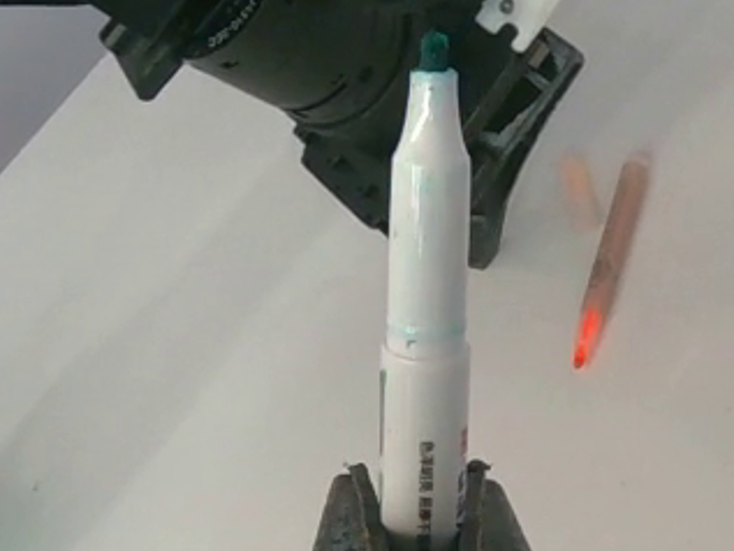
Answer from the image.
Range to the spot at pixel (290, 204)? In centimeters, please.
55.5 cm.
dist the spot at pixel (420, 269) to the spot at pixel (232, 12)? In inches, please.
8.0 in.
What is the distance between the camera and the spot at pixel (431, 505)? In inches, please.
4.4 in.
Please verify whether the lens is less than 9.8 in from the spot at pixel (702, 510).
No.
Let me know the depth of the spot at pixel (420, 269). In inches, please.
4.1 in.
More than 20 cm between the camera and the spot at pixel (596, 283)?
Yes.
